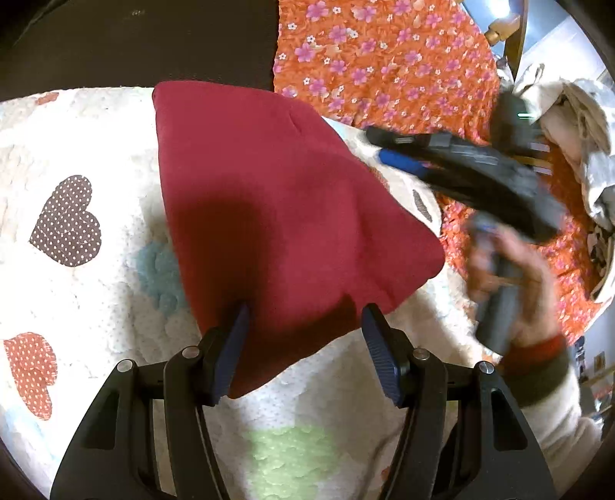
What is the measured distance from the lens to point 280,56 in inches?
10.07

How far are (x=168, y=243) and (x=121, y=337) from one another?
0.266 feet

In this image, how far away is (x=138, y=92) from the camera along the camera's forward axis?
0.20 m

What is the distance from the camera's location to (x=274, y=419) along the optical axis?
0.15 m

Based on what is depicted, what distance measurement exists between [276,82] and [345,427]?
0.45 meters

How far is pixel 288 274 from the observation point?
0.12m

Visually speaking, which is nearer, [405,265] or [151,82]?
[405,265]

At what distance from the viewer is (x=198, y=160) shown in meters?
0.13

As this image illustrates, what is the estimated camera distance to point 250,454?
12.6 cm

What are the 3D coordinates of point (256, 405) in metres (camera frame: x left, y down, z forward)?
(0.034, 0.111, 0.148)

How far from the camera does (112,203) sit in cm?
14.5

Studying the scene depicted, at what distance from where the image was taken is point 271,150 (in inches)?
5.49

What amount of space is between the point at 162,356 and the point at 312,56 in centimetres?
41.6

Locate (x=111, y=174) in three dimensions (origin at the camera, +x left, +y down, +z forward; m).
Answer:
(0.167, -0.069, 0.149)

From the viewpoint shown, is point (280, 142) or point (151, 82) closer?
point (280, 142)

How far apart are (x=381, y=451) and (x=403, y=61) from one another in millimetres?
591

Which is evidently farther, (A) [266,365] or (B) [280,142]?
(B) [280,142]

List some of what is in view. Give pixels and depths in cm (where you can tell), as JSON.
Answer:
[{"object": "dark red garment", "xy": [277, 215], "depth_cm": 12.6}, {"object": "heart-print quilt", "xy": [77, 292]}]
